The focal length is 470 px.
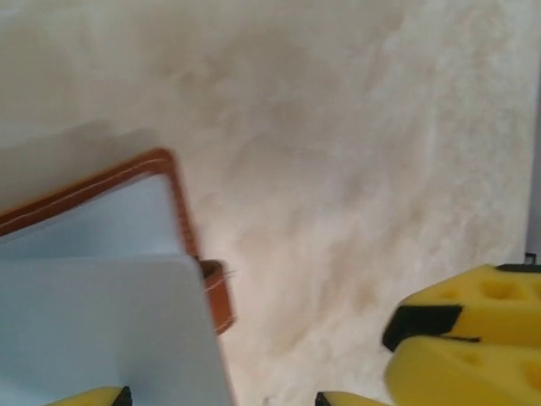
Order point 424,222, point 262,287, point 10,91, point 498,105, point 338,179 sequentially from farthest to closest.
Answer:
1. point 498,105
2. point 424,222
3. point 338,179
4. point 262,287
5. point 10,91

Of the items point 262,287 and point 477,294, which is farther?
point 262,287

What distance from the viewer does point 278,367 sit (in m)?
0.20

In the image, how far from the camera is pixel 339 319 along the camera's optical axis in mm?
240

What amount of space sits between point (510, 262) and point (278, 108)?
404 mm

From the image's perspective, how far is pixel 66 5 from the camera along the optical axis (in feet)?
0.38

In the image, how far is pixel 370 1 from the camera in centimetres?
22.6

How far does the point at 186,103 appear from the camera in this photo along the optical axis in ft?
0.49

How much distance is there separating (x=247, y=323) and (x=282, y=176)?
2.36 inches

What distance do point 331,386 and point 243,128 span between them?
5.84 inches

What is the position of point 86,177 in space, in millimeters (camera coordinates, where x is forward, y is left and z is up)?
(124, 50, 7)

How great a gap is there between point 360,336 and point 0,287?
20.9 centimetres

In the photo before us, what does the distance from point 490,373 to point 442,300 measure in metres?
0.03

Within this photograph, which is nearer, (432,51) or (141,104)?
(141,104)

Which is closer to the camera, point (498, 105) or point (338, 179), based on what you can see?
point (338, 179)

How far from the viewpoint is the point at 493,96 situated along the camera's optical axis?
381 mm

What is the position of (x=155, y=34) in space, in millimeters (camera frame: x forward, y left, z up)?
(137, 33, 49)

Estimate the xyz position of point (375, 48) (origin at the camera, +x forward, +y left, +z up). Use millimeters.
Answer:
(235, -49, 73)

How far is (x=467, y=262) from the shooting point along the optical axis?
1.269 feet

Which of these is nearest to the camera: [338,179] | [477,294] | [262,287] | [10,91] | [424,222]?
[10,91]

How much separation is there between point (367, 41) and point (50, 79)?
157mm

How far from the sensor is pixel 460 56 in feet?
1.05

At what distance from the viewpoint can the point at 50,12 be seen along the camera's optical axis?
0.368 feet
